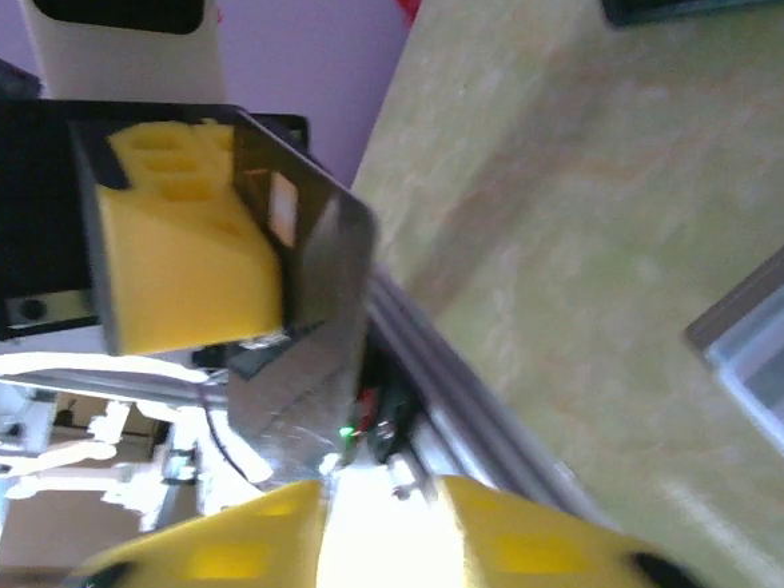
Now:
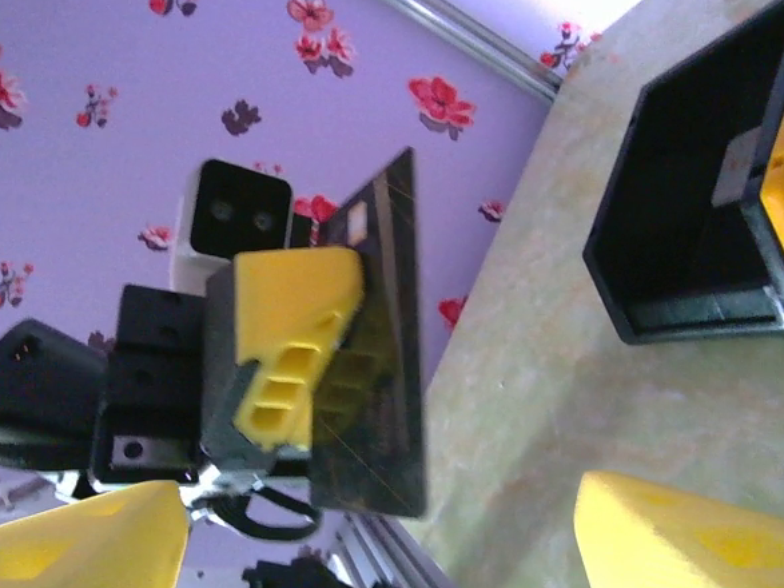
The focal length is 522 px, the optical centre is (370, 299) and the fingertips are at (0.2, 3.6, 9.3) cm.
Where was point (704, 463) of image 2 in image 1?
[673, 170]
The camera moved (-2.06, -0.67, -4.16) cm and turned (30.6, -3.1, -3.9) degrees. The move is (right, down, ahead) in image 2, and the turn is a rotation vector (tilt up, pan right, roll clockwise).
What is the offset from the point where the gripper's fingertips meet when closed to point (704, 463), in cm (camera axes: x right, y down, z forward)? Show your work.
Same point in image 1: (673, 170)
Lens distortion: small, but the point shifts too little to triangulate reliably
Depth by eye: about 27.9 cm
Right of the camera: about 18.1 cm
Down from the camera: about 8.9 cm
Offset = (right, down, depth) - fingertips = (18.1, 8.9, 27.9) - (0.2, 3.6, 9.3) = (17.9, 5.3, 18.6) cm
Is that point where the fingertips would close? no
